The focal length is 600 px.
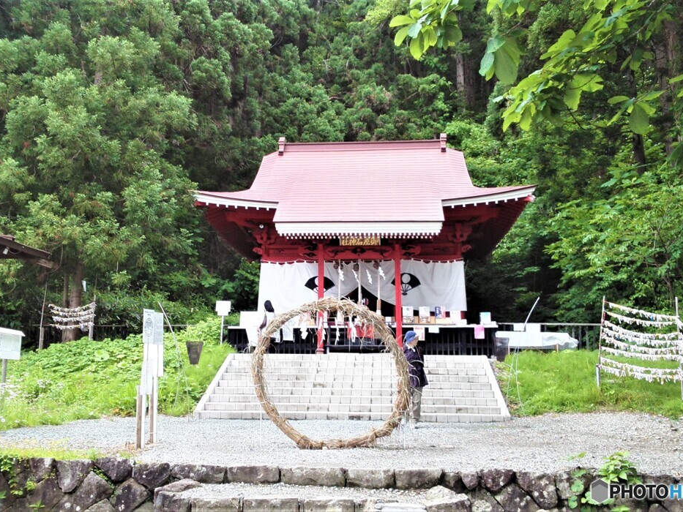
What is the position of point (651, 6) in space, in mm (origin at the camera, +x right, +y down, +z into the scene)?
(2969, -2384, 5714)

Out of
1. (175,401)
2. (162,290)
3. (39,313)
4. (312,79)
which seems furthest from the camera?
(312,79)

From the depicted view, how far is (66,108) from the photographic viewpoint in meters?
14.6

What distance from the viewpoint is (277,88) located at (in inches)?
904

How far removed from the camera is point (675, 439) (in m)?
7.40

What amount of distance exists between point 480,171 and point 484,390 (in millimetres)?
11398

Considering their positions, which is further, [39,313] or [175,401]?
[39,313]

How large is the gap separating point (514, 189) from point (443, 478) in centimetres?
864

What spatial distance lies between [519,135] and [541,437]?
1454 cm

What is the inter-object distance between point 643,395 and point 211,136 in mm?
15559

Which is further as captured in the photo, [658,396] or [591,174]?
[591,174]

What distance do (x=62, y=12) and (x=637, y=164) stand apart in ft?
52.5

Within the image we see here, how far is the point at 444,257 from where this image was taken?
47.3 feet

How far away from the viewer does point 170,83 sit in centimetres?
1910

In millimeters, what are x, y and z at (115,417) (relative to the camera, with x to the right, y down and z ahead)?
(-3577, 2552, 9484)

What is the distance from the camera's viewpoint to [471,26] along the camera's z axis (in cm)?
2498

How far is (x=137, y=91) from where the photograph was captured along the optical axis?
16.6m

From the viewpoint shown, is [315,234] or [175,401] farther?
[315,234]

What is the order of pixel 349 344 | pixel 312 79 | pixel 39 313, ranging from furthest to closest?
pixel 312 79 > pixel 39 313 > pixel 349 344

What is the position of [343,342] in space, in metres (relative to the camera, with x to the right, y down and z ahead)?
(0.05, 1.84, 12.72)

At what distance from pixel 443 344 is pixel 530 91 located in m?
8.37

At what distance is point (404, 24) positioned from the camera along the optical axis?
4353 mm

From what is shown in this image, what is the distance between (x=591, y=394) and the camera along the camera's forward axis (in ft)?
32.8
